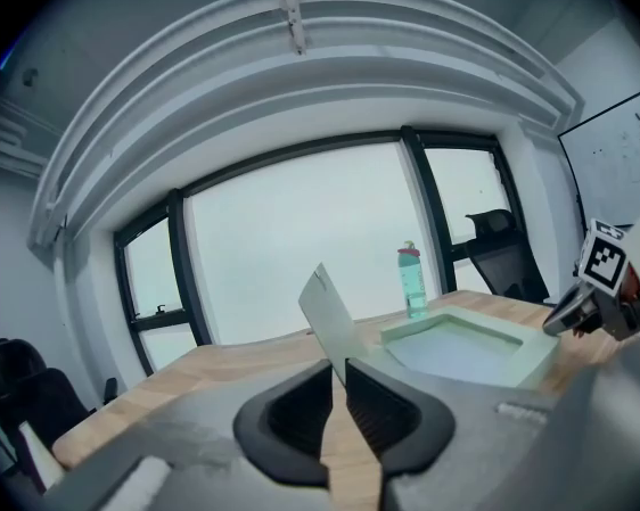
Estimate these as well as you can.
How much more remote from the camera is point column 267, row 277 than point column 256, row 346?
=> Around 0.416 m, I think.
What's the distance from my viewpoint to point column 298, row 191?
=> About 1.052 m.
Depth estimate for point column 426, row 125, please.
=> Close to 0.907 m.
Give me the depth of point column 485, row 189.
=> It's about 0.924 m away.
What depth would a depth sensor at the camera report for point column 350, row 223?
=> 1.012 m from the camera.
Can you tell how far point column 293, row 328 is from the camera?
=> It's 1.010 m away.
